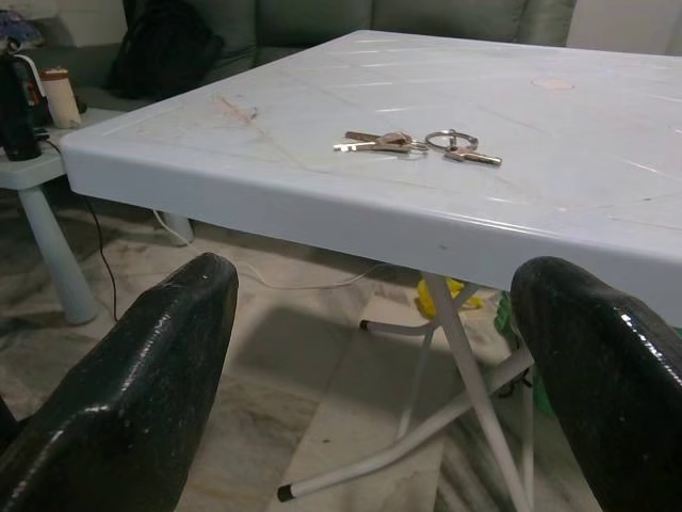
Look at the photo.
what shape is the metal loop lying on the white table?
it's a round ring.

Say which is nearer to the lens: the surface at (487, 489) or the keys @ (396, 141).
keys @ (396, 141)

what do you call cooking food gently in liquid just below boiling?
simmering

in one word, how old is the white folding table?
unknown

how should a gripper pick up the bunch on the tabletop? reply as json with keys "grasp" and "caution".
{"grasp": "pinch the bunch gently from the sides and lift slowly", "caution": "avoid scraping the tabletop or letting the metal pieces slip"}

